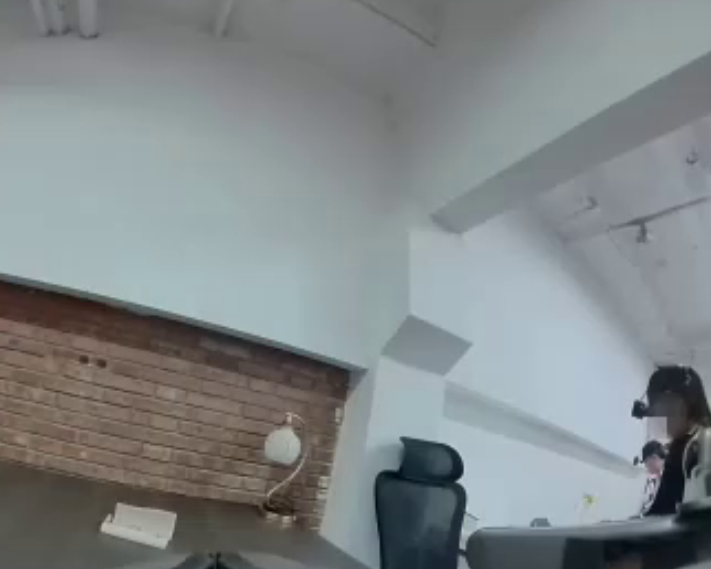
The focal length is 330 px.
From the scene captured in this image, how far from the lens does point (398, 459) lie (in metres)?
1.36

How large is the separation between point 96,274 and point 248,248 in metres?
0.59

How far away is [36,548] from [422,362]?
1557 millimetres

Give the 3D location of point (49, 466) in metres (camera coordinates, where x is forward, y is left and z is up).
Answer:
(0.696, 1.027, -0.587)

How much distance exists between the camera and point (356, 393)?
147.8cm

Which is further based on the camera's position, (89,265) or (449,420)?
(449,420)

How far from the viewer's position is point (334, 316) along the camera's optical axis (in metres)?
1.45

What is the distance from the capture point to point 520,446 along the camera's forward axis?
7.328 feet

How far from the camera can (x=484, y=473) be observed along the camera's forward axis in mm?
1949

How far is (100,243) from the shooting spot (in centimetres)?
98.2

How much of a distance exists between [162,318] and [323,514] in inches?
44.17

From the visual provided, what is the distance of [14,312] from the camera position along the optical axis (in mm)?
810

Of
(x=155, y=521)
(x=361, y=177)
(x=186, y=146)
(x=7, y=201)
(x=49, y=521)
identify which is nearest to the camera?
(x=49, y=521)

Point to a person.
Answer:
[674, 435]

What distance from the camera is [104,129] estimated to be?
1147 millimetres

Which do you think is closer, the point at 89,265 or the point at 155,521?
the point at 155,521

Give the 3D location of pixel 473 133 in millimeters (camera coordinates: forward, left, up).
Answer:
(1632, -552, 685)

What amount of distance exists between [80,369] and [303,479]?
1045 mm
